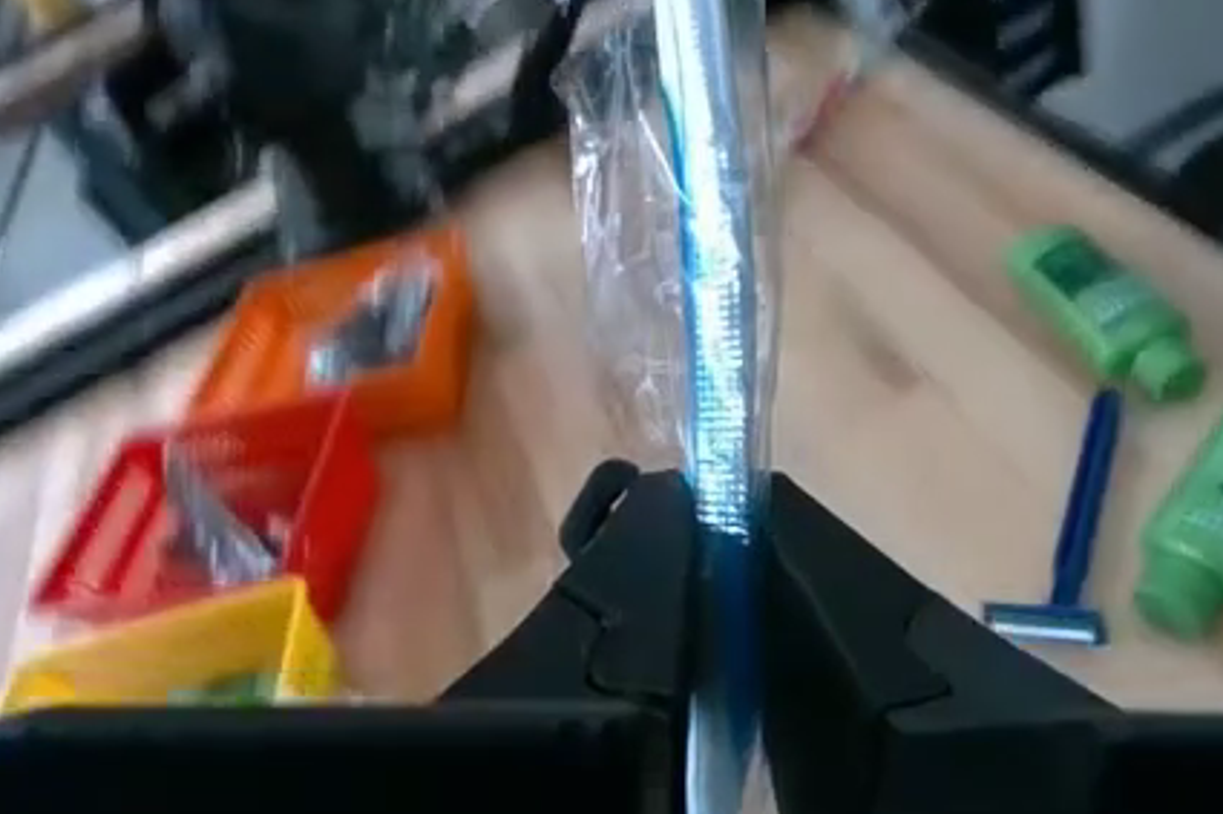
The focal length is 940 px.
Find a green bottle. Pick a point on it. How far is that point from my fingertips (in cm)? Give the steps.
Where the fingertips would meet: pixel (718, 535), depth ≈ 11.0 cm
Green bottle: pixel (1092, 294), depth ≈ 39.3 cm
Ahead = object depth − fingertip depth = 39.3 − 11.0 = 28.3 cm
Right of the fingertips ≈ 18.5 cm
Down from the fingertips ≈ -5.2 cm
Distance = √(ahead² + right² + down²) = √(28.3² + 18.5² + (-5.2)²) = 34.2 cm
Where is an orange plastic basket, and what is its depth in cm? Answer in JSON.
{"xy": [297, 300], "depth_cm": 60.4}
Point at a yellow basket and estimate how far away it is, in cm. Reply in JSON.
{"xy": [240, 634], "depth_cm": 41.1}
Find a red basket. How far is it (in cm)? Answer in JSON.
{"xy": [286, 464], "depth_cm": 51.9}
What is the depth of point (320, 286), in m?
0.60
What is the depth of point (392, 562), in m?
0.47
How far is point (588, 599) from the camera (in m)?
0.07
